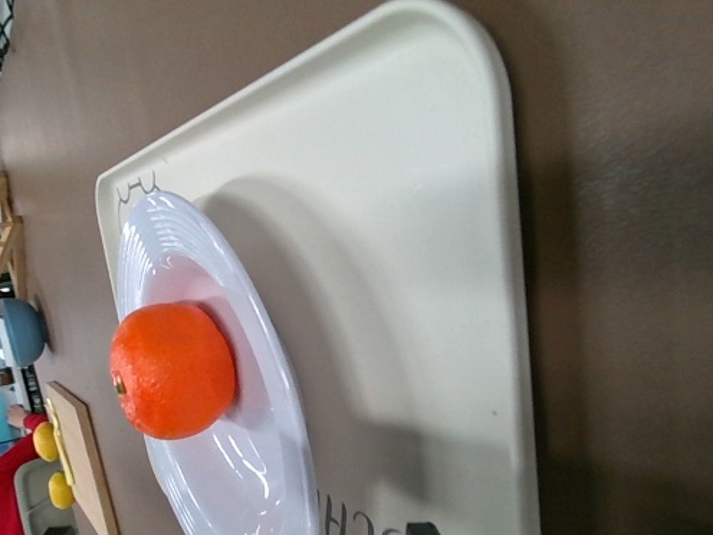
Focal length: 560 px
- If the image is split into two equal columns numbered 0 and 1 from the right, which holds the plate located at column 247, row 515, column 1 or column 0?
- Column 1
- If this image were projected onto a see-through screen, is the orange located at column 173, row 370 on the right or left for viewers behind the screen?
- Right
